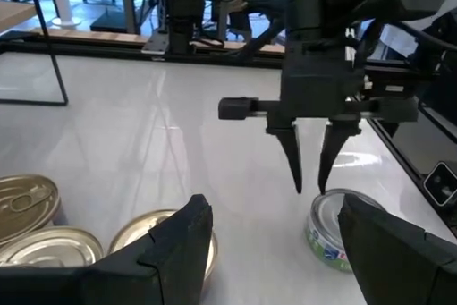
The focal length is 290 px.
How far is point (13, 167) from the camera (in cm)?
35.0
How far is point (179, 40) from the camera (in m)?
0.640
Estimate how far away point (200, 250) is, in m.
0.088
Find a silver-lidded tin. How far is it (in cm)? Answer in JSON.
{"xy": [323, 229], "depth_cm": 28.4}
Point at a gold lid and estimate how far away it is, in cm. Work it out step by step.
Position in the image: (64, 247)
Edge pixels: (4, 246), (101, 246)
Apparent span = 101 - 4 = 97 px
Real span ~ 7.0 cm
Depth = focal length * real span / apparent span = 290 * 7.0 / 97 = 20.9 cm
